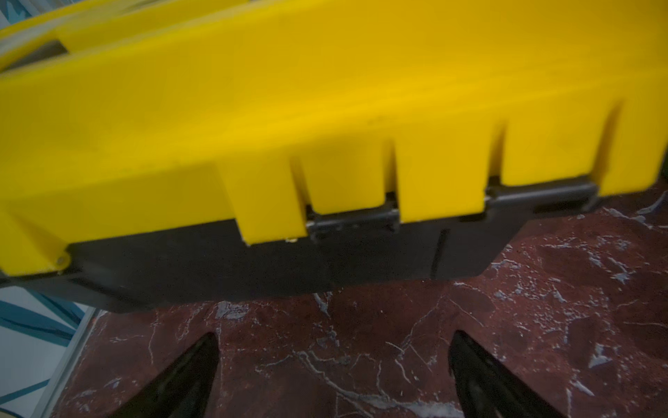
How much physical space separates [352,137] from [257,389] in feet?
0.610

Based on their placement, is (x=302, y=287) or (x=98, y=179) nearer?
(x=98, y=179)

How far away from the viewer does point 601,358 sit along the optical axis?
0.471ft

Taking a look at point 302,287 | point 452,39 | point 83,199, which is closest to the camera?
point 452,39

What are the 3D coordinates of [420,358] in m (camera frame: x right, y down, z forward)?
(0.060, 0.097, 0.161)

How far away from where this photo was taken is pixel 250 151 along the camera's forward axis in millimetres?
66

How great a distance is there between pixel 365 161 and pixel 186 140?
52 mm

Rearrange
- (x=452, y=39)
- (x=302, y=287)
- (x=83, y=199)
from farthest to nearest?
(x=302, y=287)
(x=83, y=199)
(x=452, y=39)

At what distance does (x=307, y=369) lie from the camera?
170 mm

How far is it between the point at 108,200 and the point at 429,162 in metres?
0.102

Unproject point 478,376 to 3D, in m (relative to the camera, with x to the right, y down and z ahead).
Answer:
(0.048, 0.051, 0.076)

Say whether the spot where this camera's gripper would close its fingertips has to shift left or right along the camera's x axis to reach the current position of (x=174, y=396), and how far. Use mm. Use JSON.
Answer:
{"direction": "left", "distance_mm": 47}

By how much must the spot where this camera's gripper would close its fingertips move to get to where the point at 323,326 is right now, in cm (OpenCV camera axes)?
(-0.8, 3.7, 8.9)

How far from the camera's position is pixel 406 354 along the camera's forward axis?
0.537ft

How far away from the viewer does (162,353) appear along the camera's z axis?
7.74 inches

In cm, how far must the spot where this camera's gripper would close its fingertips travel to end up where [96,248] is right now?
10.3

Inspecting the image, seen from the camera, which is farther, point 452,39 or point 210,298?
point 210,298

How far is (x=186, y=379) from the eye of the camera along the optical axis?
0.245 feet

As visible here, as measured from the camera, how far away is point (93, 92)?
0.210ft

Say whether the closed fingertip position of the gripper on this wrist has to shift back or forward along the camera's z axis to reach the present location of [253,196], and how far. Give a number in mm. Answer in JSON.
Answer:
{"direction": "back", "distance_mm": 24}

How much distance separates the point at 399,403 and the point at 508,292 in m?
0.108

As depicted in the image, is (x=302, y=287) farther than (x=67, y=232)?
Yes

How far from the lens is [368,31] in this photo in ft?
0.180

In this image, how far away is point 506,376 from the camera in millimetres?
69

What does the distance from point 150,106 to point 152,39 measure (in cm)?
1.6

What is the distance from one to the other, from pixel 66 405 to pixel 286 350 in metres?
0.185

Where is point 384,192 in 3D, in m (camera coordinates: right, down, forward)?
(0.015, -0.004, 0.071)
